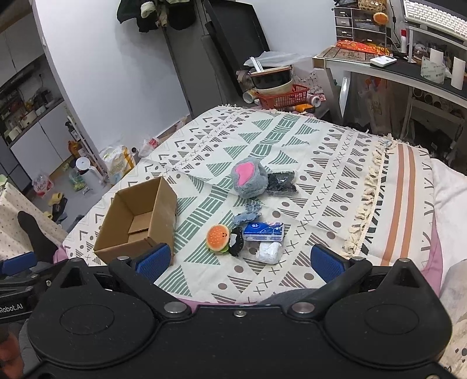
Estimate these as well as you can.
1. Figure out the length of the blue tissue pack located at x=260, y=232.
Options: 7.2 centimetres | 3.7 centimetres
7.2 centimetres
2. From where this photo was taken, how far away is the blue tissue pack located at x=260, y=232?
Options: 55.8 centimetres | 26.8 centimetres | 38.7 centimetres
38.7 centimetres
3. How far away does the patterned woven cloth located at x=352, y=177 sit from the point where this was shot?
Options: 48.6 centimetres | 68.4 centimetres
48.6 centimetres
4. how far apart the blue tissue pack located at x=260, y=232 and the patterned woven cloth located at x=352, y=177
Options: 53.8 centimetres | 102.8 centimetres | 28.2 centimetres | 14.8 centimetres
28.2 centimetres
